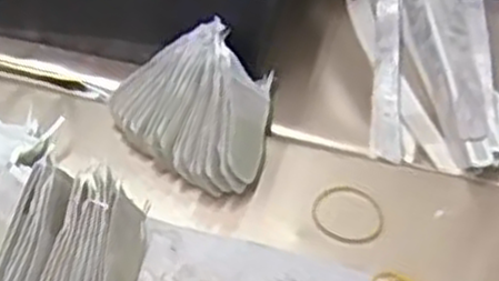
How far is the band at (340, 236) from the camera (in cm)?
55.7
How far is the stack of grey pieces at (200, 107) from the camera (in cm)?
59.0
